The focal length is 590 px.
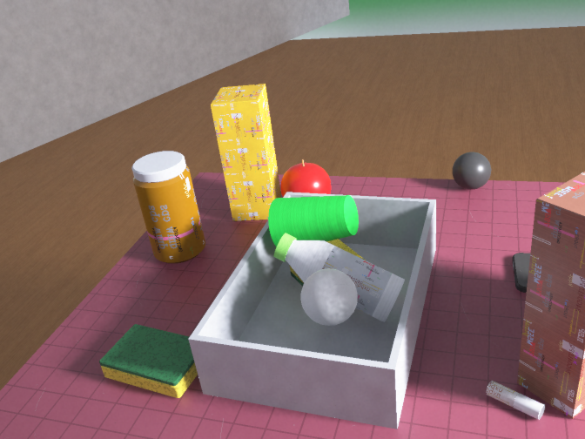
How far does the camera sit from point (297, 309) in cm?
70.7

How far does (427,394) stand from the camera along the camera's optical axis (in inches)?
22.75

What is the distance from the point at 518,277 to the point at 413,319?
178mm

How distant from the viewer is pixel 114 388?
633 millimetres

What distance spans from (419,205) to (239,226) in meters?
0.282

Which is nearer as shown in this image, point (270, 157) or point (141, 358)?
point (141, 358)

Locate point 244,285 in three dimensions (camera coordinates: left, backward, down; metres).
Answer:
(0.055, -0.677, 0.075)

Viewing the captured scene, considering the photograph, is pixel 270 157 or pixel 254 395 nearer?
pixel 254 395

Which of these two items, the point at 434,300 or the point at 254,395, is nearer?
the point at 254,395

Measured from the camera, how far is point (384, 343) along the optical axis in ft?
2.101

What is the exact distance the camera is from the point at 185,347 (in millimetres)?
639

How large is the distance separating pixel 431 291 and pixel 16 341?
71.46 inches

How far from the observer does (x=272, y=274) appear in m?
0.764

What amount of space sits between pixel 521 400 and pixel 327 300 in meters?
0.197

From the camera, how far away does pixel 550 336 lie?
51.7 cm

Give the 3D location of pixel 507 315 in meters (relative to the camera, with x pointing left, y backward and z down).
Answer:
(-0.239, -0.661, 0.107)

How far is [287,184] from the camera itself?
0.880 m
